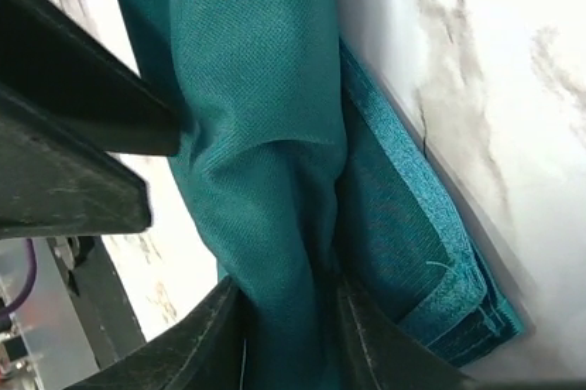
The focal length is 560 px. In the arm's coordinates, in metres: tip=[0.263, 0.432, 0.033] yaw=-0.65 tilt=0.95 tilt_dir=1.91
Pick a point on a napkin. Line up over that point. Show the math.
Napkin: at (253, 84)
Where the gripper would land: (332, 268)
Error right in the picture ≈ 0.009 m (measured parallel to the ground, though from here the point appears left of the landing spot)
Error up in the picture ≈ 0.057 m
Picture right, in the arm's axes = (cos(yaw), sin(yaw)) = (cos(-0.65), sin(-0.65)) = (0.796, -0.605)
Picture up, in the arm's axes = (-sin(yaw), cos(yaw)) = (0.605, 0.796)
Move = error right * picture right + error up * picture up = 0.009 * (0.796, -0.605) + 0.057 * (0.605, 0.796) = (0.042, 0.040) m
New position = tip + move = (0.263, 0.432) + (0.042, 0.040) = (0.305, 0.472) m
Distance to move = sqrt(0.042^2 + 0.040^2) = 0.058 m
Lined up already (within 0.02 m)? 0.058 >= 0.02, so no
